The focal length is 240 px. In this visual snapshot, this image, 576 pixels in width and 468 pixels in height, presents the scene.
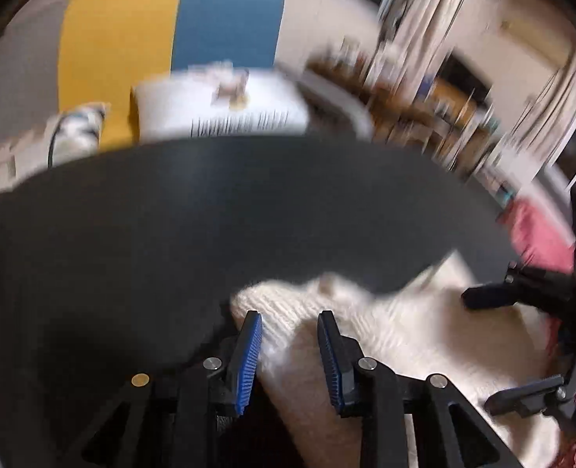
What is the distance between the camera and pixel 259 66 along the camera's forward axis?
72.9 cm

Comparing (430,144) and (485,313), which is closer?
(485,313)

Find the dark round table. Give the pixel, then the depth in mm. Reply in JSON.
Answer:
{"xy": [177, 234], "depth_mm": 174}

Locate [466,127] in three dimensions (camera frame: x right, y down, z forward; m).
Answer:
(1.507, -0.945, 1.495)

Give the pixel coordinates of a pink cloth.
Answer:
(542, 238)

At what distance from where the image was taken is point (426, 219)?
29.3 cm

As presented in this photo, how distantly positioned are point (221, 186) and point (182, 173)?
0.148 feet

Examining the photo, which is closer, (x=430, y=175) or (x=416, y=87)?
(x=430, y=175)

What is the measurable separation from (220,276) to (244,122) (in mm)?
556

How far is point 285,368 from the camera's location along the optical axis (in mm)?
107

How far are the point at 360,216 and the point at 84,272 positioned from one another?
26.1cm

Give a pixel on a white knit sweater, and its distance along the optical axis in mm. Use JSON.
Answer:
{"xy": [412, 332], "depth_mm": 157}

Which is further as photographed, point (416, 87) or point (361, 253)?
point (416, 87)

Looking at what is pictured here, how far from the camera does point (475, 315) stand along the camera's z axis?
0.174m

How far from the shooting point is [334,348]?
85 mm

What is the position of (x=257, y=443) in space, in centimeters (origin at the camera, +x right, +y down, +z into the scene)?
(-1.7, 11.6, 9.6)

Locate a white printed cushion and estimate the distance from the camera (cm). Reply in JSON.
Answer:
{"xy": [216, 109], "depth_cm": 55.2}

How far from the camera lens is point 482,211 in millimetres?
411

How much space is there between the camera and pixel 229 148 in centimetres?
26.8

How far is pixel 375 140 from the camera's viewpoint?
1.400 feet

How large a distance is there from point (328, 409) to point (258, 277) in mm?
102
